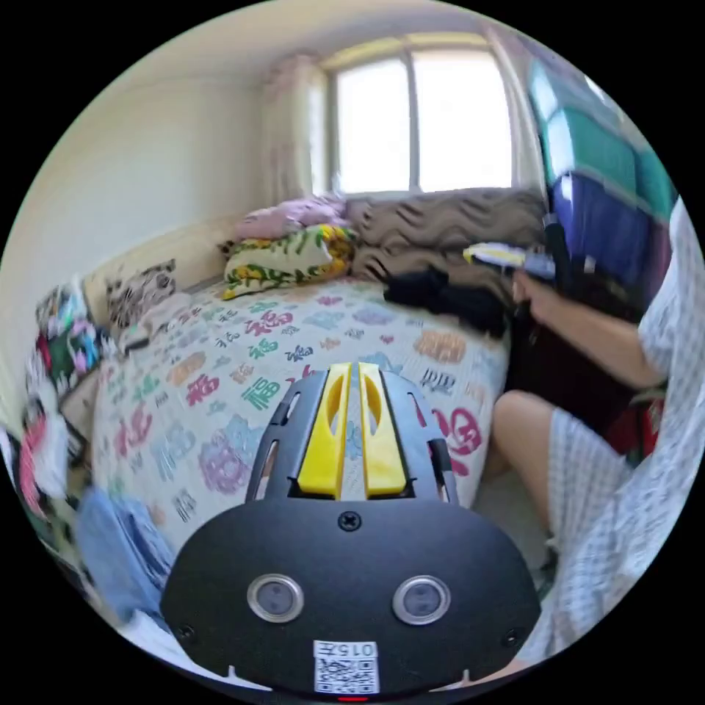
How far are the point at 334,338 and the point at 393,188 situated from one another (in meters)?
1.55

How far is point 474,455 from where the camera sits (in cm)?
39.8

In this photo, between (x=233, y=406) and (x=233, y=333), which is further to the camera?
(x=233, y=333)

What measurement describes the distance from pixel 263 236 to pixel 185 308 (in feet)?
2.66

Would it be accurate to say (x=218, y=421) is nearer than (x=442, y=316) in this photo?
Yes

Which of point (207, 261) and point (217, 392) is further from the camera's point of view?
point (207, 261)

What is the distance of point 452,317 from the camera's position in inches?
33.36

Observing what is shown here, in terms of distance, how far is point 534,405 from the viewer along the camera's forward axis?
1.263 ft

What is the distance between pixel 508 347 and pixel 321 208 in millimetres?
1477

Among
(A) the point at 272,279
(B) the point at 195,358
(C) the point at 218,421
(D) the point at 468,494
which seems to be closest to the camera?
(D) the point at 468,494

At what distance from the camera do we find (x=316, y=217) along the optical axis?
3.992 ft

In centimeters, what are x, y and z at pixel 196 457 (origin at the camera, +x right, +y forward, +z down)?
(-41.5, 40.5, 25.4)

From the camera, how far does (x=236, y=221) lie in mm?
1724

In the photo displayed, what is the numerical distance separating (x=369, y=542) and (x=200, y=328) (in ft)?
4.25

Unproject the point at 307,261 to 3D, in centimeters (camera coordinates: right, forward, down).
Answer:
(-30.6, 121.2, -62.8)

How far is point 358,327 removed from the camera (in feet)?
2.73

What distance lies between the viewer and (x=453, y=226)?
0.92 m

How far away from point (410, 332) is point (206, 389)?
0.78 meters

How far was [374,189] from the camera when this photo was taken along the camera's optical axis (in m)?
1.46

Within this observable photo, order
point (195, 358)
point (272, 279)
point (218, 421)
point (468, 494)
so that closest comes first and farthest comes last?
1. point (468, 494)
2. point (218, 421)
3. point (195, 358)
4. point (272, 279)

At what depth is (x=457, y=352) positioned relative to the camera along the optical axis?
66.8 centimetres

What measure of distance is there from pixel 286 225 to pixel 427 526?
1.56m

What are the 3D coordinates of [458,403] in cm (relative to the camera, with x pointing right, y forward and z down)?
(27.4, 49.8, 11.5)
